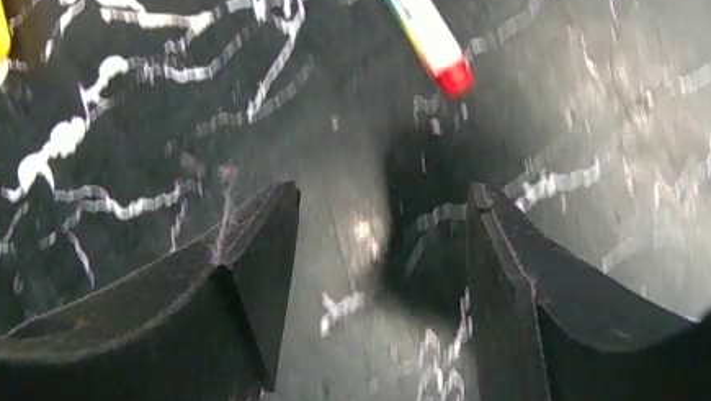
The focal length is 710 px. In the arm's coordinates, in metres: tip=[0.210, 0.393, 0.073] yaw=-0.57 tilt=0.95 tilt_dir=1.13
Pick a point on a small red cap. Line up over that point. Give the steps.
Small red cap: pixel (455, 77)
Spot straight below the gripper: (418, 187)
Gap right in the picture ≈ 0.012 m
Gap up in the picture ≈ 0.030 m
Picture right, in the arm's axes = (cos(yaw), sin(yaw)) = (cos(-0.57), sin(-0.57)) = (0.842, -0.540)
Picture up, in the arm's axes = (-sin(yaw), cos(yaw)) = (0.540, 0.842)
Move = gap right × picture right + gap up × picture up = 0.012 × (0.842, -0.540) + 0.030 × (0.540, 0.842) = (0.026, 0.019) m
Goal = tip + move = (0.210, 0.393) + (0.026, 0.019) = (0.236, 0.412) m
Length of the move = √(0.026² + 0.019²) = 0.032 m
Lined up already (within 0.02 m)? 0.032 ≥ 0.02, so no
